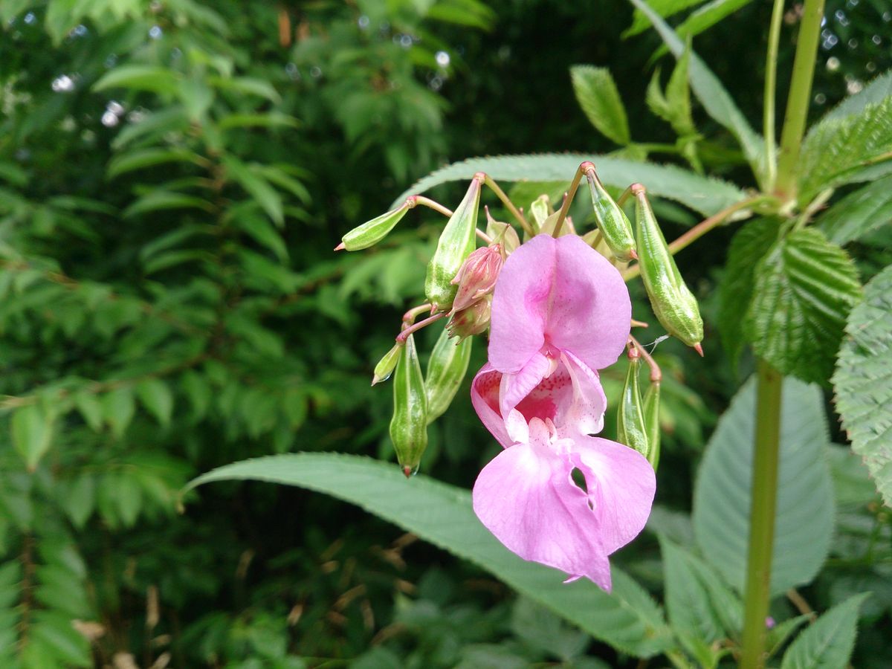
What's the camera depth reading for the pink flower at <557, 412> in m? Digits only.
0.106
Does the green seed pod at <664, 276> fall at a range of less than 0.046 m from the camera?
No
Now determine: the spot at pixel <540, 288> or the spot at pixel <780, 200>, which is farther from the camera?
spot at pixel <780, 200>
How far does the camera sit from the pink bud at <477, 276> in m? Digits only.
0.103
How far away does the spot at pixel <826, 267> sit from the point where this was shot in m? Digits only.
0.127
